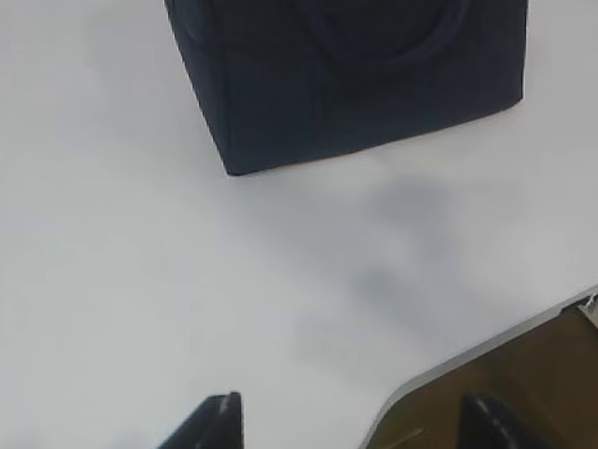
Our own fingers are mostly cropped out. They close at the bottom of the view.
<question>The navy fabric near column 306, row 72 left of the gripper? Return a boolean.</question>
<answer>True</answer>
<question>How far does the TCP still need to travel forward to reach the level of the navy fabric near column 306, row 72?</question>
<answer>325 mm in the pointing direction.</answer>
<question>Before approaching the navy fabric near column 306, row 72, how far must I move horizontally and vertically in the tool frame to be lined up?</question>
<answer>Move 28 mm to the left and 53 mm up.</answer>
